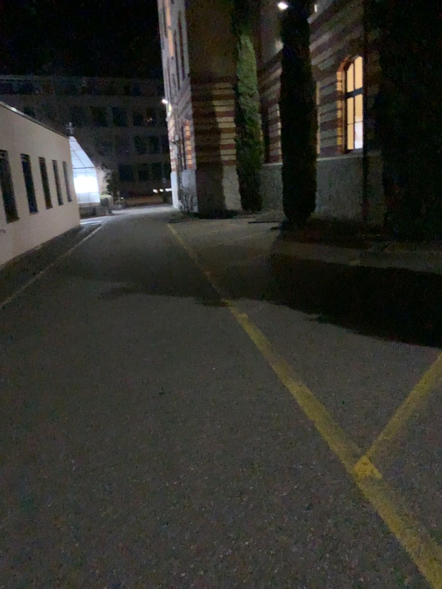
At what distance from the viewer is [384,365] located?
12.4 ft

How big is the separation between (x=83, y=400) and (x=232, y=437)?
4.28 feet

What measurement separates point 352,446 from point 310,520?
2.20 feet

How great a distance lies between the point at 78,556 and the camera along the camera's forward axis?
6.87 feet

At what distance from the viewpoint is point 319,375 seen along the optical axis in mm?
3727

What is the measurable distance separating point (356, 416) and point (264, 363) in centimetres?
113

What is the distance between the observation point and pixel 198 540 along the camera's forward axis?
212 centimetres

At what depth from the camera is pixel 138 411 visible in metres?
3.39

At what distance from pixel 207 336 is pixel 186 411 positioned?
1.61 metres

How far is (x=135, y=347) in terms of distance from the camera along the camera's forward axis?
472 cm

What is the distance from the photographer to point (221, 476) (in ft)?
8.43

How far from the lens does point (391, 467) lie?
2500 millimetres

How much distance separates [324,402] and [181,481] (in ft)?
3.84

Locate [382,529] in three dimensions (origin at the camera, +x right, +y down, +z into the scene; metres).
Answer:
(0.68, 1.02, 2.07)

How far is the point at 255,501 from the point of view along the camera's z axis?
2342 millimetres

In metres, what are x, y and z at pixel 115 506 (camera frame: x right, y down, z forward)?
(-0.52, 1.07, 2.41)

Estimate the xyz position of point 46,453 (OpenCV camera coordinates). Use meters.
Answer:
(-1.05, 1.00, 2.96)
